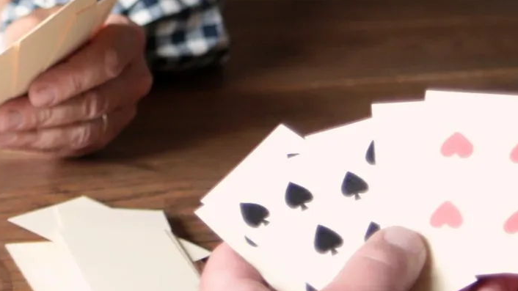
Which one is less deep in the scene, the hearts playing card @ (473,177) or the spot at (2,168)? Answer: hearts playing card @ (473,177)
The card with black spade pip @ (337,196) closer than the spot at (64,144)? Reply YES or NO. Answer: YES
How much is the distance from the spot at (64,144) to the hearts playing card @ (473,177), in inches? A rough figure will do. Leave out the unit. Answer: 12
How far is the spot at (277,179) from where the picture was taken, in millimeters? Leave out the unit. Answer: 914
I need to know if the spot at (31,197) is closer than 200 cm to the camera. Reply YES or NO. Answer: YES
